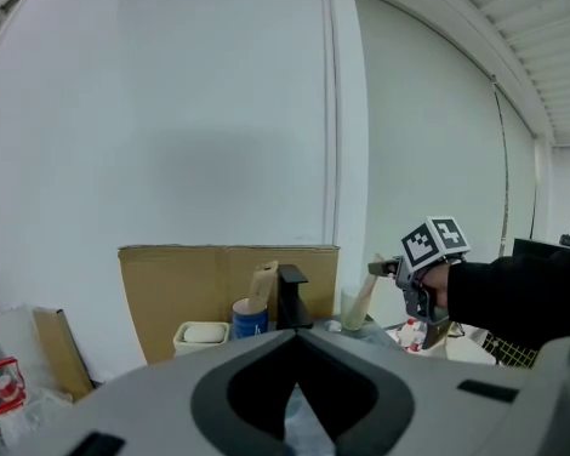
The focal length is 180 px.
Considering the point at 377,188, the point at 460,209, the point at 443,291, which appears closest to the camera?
the point at 443,291

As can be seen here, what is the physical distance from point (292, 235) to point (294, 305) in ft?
0.702

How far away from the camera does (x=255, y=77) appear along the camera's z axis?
17.55 inches

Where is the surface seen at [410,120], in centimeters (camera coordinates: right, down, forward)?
(57.7, -51.6, 69.1)

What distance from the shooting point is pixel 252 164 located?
0.470 metres

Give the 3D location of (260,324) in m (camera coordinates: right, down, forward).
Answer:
(-0.051, 0.193, 0.336)

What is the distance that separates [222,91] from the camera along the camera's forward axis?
436 millimetres

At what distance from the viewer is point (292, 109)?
1.554 feet

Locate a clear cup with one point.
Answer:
(353, 312)

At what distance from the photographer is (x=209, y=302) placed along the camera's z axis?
0.449 m

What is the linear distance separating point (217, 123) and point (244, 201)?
22.6 centimetres

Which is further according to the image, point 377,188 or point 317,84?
point 377,188

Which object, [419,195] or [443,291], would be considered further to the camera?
[419,195]

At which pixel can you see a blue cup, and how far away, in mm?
[251, 319], 329 mm

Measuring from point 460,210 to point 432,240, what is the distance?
988 mm

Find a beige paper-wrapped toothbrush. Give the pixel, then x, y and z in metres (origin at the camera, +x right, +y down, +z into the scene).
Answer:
[366, 290], at (0.188, 0.142, 0.381)

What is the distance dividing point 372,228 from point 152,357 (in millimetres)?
921

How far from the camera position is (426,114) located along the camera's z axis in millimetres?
707

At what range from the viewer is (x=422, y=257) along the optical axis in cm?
23.4

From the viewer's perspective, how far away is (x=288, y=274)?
0.355 metres
